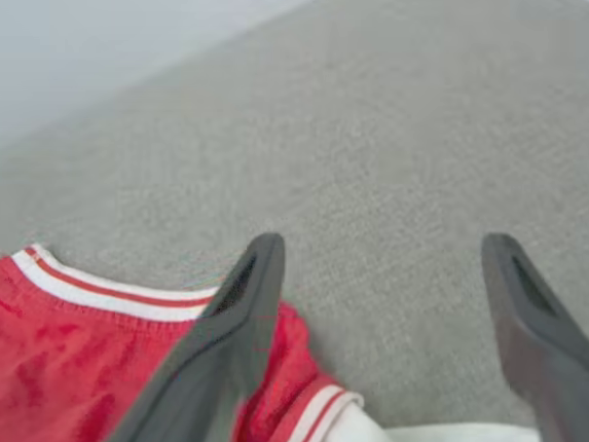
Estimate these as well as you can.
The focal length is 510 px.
### So how much further back is the surface at column 299, row 77 than the surface at column 71, row 417, then?
1) 3.2 cm
2) 13.5 cm
3) 8.4 cm
4) 5.2 cm
2)

### The surface at column 332, row 333 to the surface at column 229, row 378, how far?
1) 13.4 cm
2) 6.4 cm
3) 9.3 cm
4) 4.4 cm
1)

### Camera distance of the surface at column 580, row 84?
1) 25.8 cm
2) 51.5 cm
1)

### the surface at column 557, row 413 further than 10 cm from cam
1) Yes
2) No
2)

### Estimate depth: the surface at column 422, row 404.
1) 18.1 cm
2) 31.3 cm
1)

### Estimate the distance that separates the surface at column 299, row 77 and the surface at column 71, row 417.
1) 54.2 cm
2) 11.3 cm
3) 5.2 cm
4) 24.7 cm
4)

